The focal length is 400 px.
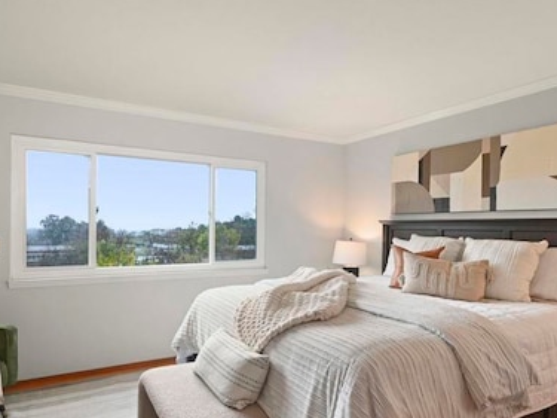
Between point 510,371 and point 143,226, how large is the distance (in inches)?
122

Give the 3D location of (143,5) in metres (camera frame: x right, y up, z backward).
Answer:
(-0.69, 1.02, -2.05)

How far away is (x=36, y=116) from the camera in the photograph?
10.5ft

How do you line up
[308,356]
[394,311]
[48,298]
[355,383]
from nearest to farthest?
[355,383], [308,356], [394,311], [48,298]

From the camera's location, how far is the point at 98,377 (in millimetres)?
3264

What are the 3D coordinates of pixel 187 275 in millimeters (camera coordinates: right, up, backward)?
(-907, -672, -3845)

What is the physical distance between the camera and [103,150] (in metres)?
3.50

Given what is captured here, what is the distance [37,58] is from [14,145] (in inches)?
34.1

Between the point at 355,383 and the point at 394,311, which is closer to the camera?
the point at 355,383

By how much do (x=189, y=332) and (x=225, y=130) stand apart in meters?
2.15

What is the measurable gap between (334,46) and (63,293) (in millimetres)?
2844

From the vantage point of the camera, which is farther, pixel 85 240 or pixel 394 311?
pixel 85 240

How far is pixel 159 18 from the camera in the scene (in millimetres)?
2182

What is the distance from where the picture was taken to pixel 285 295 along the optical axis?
2262 millimetres

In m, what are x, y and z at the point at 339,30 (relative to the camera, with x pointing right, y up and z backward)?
(0.33, 1.00, -2.34)

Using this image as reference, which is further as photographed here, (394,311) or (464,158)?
(464,158)

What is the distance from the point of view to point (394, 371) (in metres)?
1.53

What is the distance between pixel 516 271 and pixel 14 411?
3615 millimetres

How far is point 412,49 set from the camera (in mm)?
2614

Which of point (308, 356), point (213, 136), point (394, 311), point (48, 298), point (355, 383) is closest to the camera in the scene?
point (355, 383)

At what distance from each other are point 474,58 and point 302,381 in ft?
7.74

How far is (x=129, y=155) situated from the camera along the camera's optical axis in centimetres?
364

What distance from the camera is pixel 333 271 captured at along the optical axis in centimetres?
254
